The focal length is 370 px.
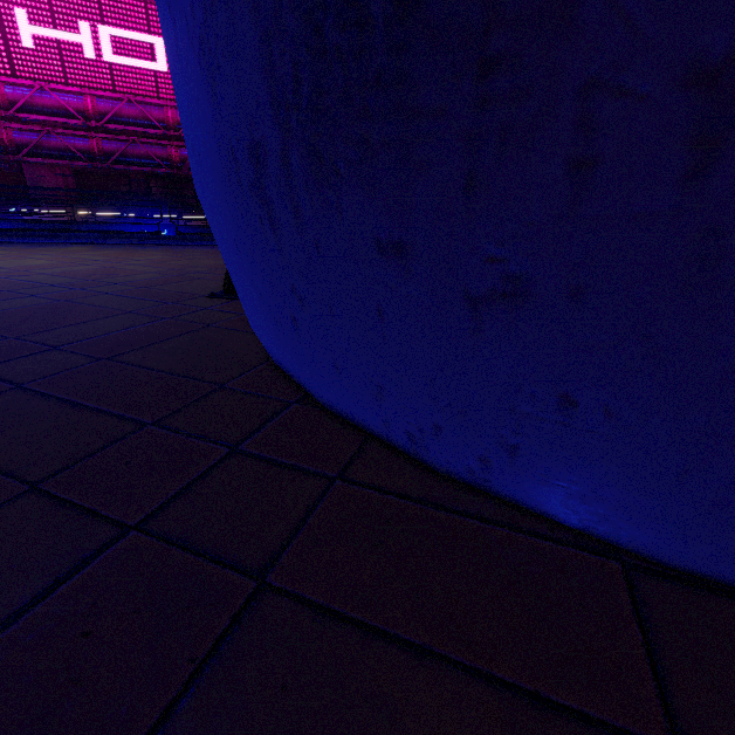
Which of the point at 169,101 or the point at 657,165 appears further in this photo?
the point at 169,101

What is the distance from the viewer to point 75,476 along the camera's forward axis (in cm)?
128

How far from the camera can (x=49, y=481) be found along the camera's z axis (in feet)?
4.12

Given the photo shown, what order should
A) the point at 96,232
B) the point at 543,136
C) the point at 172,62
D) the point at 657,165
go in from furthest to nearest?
the point at 96,232 → the point at 172,62 → the point at 543,136 → the point at 657,165

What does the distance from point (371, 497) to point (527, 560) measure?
0.49 meters

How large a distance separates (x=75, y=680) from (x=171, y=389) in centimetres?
138

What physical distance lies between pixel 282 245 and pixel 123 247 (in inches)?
368

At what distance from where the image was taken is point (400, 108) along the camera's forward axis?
753 mm

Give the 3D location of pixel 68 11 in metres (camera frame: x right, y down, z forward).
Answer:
(-20.14, -24.00, 25.35)

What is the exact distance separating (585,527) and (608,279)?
80 cm

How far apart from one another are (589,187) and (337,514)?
41.2 inches

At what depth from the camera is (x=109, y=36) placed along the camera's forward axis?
2654cm

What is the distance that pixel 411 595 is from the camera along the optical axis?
0.93 metres

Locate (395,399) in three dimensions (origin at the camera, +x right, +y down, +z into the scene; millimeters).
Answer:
(92, 108, 1260)

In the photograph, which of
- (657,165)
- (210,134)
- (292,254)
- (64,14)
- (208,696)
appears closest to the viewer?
(657,165)

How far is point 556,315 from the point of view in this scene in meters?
0.78

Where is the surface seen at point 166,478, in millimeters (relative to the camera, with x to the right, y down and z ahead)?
(-695, 383, 1297)

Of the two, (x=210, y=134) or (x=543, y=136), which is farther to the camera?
(x=210, y=134)

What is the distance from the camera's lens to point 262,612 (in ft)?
2.86

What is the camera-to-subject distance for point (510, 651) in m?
0.82

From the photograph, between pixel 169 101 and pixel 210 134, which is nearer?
pixel 210 134

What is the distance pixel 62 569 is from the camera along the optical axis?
96cm

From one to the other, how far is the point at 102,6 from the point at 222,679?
40.0m
